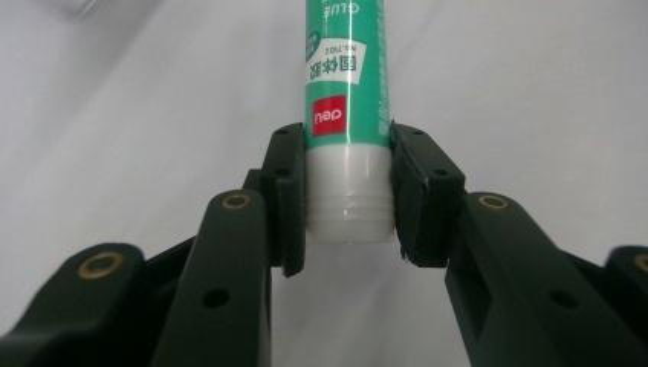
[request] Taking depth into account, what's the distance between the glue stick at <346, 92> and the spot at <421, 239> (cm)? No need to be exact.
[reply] 4 cm
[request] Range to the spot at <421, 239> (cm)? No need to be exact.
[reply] 7 cm
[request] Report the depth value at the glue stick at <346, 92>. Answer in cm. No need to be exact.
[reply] 8 cm
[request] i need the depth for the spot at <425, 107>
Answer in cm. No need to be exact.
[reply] 14 cm
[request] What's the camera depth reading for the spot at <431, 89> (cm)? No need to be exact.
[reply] 14 cm
